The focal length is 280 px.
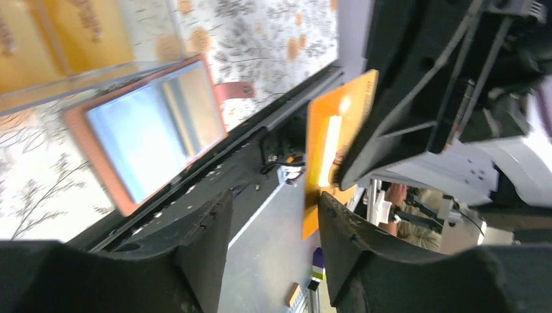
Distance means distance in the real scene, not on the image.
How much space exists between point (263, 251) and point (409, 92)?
1.382ft

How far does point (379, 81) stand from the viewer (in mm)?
157

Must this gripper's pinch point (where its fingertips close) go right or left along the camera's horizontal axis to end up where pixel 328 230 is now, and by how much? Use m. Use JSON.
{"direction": "right", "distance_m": 0.022}

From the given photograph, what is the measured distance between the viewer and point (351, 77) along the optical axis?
74.3cm

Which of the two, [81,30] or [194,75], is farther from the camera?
[194,75]

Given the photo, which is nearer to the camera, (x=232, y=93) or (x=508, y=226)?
(x=232, y=93)

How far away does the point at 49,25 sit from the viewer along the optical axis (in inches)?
7.46

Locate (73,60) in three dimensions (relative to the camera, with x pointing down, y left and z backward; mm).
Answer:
(-73, 151, -204)

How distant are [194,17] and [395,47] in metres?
0.225

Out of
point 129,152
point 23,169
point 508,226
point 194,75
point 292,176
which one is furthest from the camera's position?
point 292,176

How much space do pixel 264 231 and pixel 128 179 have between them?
291mm

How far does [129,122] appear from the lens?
0.248 m

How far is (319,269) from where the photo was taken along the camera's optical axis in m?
0.779

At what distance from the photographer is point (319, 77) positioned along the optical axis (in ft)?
1.990

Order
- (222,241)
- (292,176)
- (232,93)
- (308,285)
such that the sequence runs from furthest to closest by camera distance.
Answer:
(308,285), (292,176), (232,93), (222,241)

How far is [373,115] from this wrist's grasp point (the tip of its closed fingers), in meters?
0.070

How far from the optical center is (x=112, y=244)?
25.6 cm

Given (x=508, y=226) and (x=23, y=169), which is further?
(x=508, y=226)

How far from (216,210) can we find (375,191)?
139.7 cm

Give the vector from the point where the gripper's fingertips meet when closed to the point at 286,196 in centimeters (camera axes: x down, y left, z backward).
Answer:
(5.5, -2.1, -40.7)

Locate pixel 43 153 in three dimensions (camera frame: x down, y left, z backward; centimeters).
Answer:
(-0.4, 16.8, -19.9)

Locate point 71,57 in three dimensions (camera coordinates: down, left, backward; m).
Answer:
(-0.075, 0.151, -0.203)

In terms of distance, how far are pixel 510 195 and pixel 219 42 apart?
45.2 centimetres

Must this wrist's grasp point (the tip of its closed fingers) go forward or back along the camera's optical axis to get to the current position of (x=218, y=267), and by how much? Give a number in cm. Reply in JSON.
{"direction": "back", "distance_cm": 4.0}

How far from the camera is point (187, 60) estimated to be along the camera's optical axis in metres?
0.295

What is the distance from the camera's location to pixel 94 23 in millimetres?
213

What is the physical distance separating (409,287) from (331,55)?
658 mm
